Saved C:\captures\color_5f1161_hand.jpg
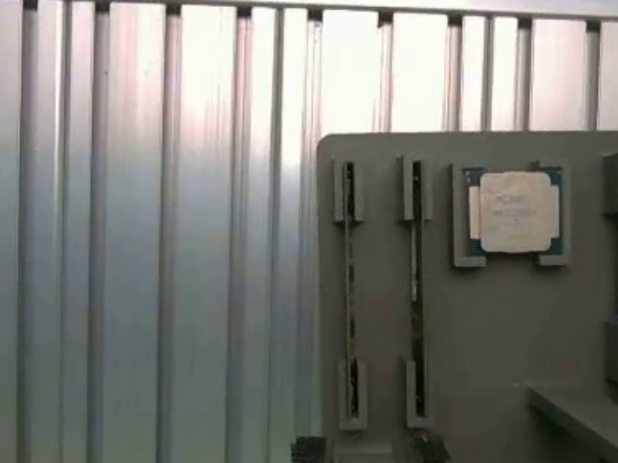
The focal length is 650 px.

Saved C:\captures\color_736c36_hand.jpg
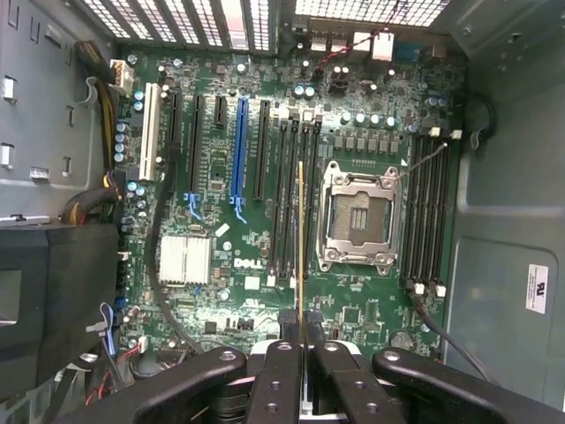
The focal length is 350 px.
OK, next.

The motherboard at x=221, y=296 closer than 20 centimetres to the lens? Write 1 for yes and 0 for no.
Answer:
0
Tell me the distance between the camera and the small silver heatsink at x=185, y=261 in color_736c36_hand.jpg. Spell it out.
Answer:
thirty-two centimetres
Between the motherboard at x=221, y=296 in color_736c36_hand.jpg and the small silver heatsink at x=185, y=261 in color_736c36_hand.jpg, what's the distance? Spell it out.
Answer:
five centimetres
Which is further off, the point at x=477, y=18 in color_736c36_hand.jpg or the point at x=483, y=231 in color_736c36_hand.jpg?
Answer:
the point at x=483, y=231 in color_736c36_hand.jpg
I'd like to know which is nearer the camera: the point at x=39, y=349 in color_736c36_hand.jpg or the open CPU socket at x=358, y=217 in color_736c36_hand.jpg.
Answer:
the point at x=39, y=349 in color_736c36_hand.jpg
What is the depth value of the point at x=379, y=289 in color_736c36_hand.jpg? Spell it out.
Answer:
thirty-three centimetres
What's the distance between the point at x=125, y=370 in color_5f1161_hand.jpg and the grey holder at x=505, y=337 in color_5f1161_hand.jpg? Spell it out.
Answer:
twenty-one centimetres
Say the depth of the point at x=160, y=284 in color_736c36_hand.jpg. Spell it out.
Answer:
thirty-two centimetres
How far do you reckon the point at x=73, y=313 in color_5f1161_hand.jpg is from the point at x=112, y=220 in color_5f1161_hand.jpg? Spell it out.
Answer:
six centimetres
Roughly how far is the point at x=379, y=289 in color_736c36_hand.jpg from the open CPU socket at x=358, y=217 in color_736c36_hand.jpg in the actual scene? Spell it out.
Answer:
seven centimetres
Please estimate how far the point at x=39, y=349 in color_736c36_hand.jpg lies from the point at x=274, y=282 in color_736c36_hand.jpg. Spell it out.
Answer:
eighteen centimetres
